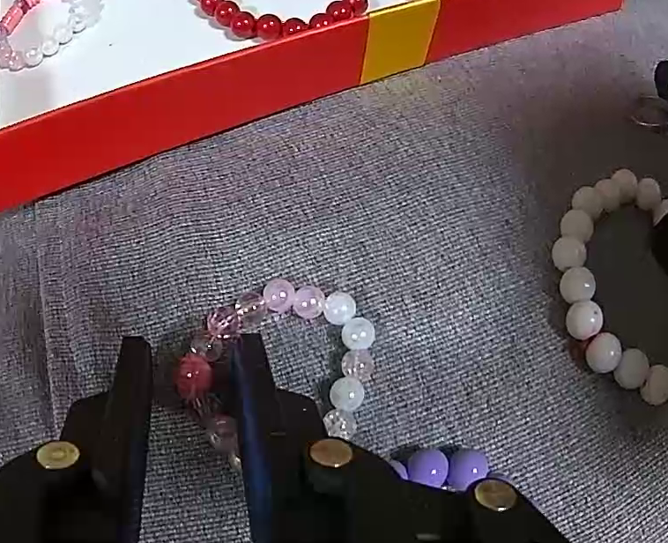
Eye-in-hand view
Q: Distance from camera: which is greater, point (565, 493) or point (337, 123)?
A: Point (337, 123) is the farther one.
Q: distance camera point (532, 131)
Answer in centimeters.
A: Estimated at 15.9 cm.
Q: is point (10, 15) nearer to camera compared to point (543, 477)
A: no
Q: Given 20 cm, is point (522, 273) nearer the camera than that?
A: yes
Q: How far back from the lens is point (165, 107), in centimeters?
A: It's 13.8 cm away.
